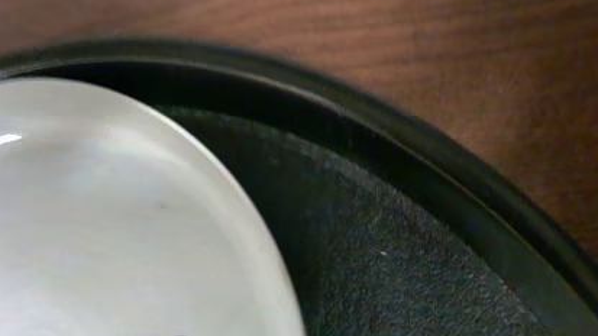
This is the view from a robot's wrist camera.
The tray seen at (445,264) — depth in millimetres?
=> 134 millimeters
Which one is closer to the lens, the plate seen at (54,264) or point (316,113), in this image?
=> Point (316,113)
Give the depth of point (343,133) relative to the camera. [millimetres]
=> 138 millimeters
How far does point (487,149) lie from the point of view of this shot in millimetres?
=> 140 millimeters
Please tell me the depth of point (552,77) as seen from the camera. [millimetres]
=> 140 millimeters
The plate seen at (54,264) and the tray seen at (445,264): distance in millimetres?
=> 131 millimeters
